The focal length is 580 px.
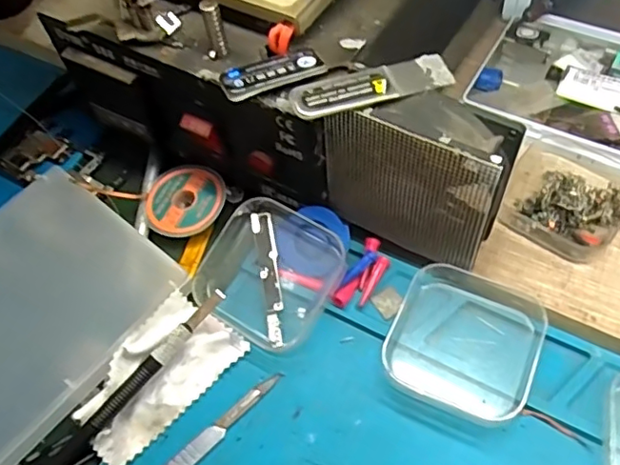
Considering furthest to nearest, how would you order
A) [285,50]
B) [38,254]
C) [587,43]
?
[587,43] > [38,254] > [285,50]

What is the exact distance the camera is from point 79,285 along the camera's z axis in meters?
0.296

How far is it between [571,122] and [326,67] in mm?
174

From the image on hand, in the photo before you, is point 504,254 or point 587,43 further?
point 587,43

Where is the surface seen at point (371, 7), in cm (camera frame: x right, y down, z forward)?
(3.0, -10.8, 28.0)

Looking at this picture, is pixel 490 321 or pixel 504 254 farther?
pixel 504 254

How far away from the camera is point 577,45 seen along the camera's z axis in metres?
0.378

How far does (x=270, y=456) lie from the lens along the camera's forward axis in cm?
25.1

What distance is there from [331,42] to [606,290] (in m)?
0.180

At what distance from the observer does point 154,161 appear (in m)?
0.343

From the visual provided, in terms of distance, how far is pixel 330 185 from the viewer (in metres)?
0.291

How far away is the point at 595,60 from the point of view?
0.364m

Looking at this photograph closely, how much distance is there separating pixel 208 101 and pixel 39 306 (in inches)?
5.04

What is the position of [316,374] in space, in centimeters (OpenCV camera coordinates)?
(0.3, 6.5, 26.8)

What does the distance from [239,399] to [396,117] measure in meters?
0.142

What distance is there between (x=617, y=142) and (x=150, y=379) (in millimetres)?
281

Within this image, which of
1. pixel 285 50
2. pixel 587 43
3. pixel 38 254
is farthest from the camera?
pixel 587 43

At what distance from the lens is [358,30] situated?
27.1cm

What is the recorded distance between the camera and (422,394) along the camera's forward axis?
0.842 feet

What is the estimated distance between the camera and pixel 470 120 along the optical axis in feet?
0.775

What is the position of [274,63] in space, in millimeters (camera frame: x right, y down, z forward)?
(-15, -73, 254)

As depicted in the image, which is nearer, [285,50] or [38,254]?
[285,50]

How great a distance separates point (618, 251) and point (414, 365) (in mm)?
127
